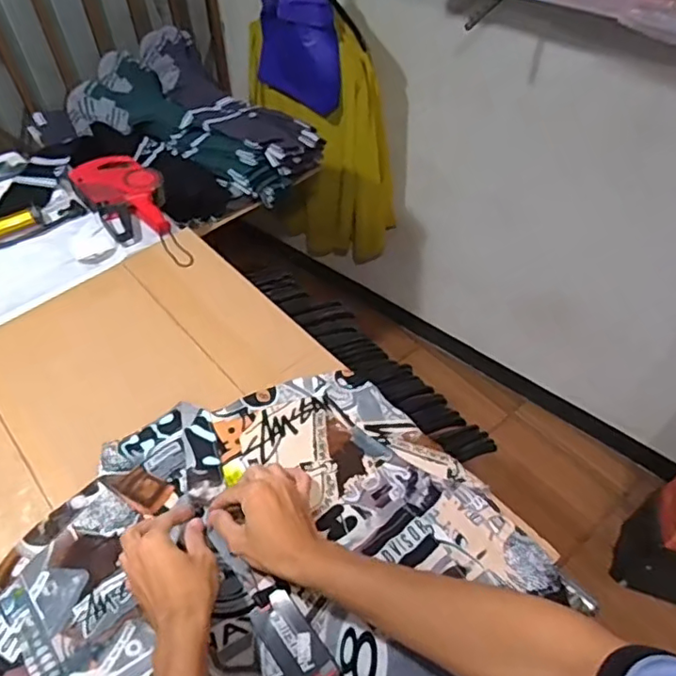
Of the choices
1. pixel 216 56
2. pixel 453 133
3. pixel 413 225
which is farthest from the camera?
pixel 216 56

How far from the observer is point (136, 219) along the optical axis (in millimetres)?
973

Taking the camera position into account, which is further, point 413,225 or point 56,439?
point 413,225

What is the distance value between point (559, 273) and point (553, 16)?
650 millimetres

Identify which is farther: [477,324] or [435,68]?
[477,324]

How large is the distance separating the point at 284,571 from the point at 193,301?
17.46 inches

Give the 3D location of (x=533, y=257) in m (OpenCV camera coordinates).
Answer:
(0.557, -0.230, 1.646)

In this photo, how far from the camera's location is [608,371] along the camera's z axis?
5.385 ft

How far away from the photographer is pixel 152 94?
1298 mm

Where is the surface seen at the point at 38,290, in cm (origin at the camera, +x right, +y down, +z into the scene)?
(-47.3, -7.5, 91.0)

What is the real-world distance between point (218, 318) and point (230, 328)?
0.03m

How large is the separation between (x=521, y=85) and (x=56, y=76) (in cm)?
151.0

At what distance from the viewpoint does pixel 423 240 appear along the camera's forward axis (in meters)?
1.85

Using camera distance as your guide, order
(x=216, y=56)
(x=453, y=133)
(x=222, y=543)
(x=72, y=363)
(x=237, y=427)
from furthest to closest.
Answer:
1. (x=216, y=56)
2. (x=453, y=133)
3. (x=72, y=363)
4. (x=237, y=427)
5. (x=222, y=543)

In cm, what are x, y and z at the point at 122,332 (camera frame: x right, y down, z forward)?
(-30.7, -0.7, 82.5)

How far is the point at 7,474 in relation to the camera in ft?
2.24

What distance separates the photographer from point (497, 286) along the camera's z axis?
1754mm

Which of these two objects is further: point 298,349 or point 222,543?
point 298,349

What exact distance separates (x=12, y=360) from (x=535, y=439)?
56.70 inches

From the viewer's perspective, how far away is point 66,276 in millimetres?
921

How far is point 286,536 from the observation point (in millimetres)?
557

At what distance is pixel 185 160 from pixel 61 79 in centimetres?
110.0

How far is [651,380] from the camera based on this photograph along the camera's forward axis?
157.3 centimetres
